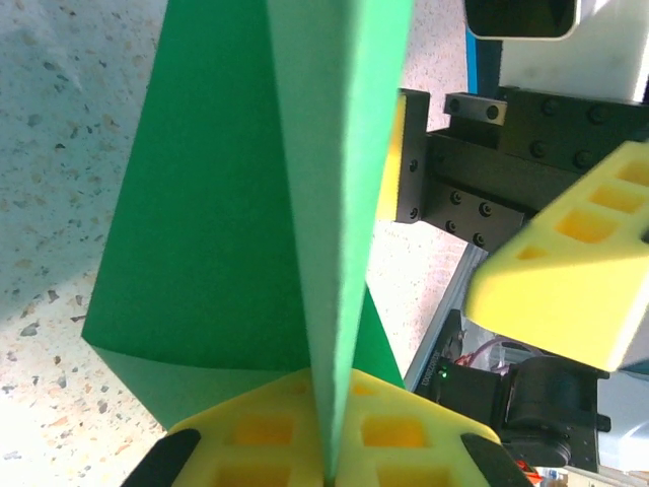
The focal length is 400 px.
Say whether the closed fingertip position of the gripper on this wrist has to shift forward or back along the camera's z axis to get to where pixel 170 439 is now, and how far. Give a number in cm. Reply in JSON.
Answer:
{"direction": "back", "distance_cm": 3.4}

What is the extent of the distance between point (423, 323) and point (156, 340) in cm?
32.8

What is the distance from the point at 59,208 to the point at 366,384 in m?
0.09

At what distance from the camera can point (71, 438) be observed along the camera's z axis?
0.375ft

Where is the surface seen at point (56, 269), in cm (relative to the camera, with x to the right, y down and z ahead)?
(-7.4, 0.7, 10.7)

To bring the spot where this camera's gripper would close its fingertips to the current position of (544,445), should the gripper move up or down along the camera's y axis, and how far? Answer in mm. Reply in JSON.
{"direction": "down", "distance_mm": 134}

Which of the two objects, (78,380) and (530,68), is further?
(530,68)

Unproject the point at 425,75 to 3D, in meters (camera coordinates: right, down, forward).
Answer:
(0.087, -0.145, 0.340)

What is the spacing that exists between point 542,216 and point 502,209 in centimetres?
7.2

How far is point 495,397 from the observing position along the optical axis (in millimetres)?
369

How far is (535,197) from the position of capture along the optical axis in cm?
15.4

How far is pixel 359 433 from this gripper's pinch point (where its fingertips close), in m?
0.03

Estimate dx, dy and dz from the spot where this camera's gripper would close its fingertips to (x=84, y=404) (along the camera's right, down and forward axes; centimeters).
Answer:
(-7.3, 1.4, 2.4)

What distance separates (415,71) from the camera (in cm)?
31.9

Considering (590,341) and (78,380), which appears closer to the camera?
(590,341)

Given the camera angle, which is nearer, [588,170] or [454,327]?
[588,170]

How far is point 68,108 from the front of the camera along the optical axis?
0.11m

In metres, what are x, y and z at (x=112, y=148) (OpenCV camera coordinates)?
(-0.064, -0.028, 0.118)

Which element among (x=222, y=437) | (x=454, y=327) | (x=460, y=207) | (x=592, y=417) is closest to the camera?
(x=222, y=437)

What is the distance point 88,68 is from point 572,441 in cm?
40.3

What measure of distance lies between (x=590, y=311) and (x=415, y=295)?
27.8 cm

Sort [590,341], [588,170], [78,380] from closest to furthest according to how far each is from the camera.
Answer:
[590,341] < [78,380] < [588,170]

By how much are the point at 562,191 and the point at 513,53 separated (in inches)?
2.32

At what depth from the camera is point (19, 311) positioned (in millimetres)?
101

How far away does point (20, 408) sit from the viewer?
0.337 ft

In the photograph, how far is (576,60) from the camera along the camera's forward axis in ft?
0.45

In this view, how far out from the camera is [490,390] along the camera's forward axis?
37.5 centimetres
